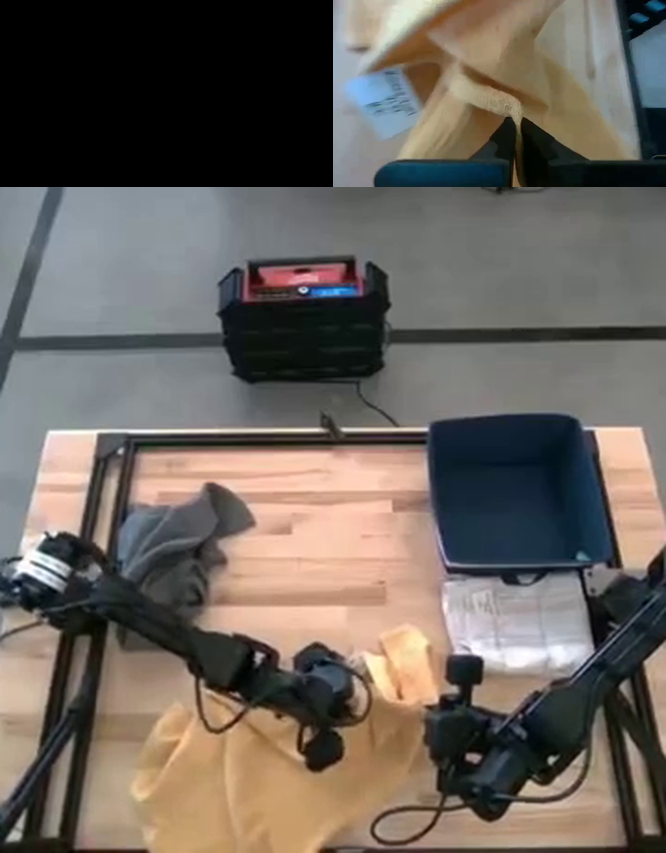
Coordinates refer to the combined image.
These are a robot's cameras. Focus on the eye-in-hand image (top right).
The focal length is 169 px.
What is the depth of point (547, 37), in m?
0.239
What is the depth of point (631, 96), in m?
0.249
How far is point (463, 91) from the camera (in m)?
0.139
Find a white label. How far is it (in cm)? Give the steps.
Location: (382, 101)
Edge pixels: (369, 74), (403, 131)
Apparent size = sqrt((403 - 369)**2 + (131 - 74)**2) = 66 px
Real size ~ 6.3 cm
Distance = focal length * real size / apparent size = 169 * 6.3 / 66 = 16.1 cm
